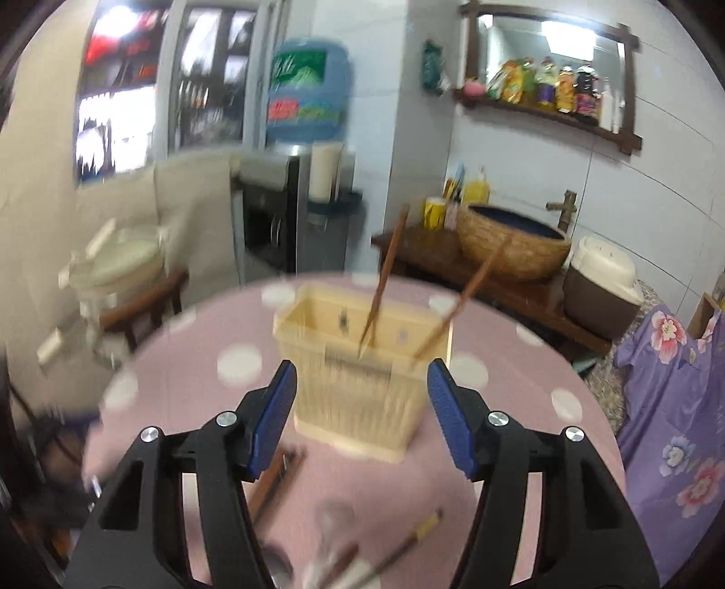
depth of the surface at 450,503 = 22 centimeters
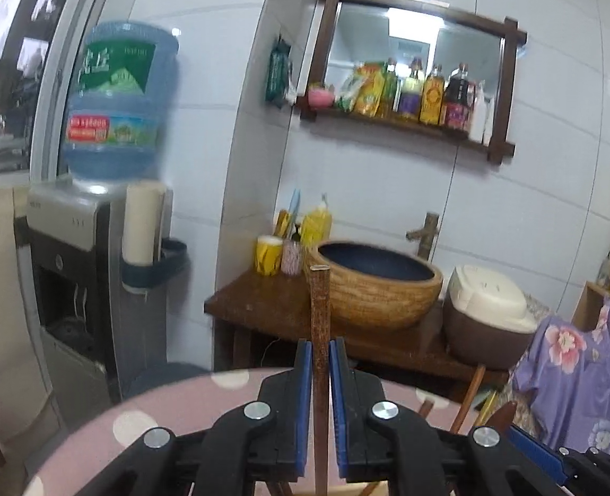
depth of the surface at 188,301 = 89 centimeters
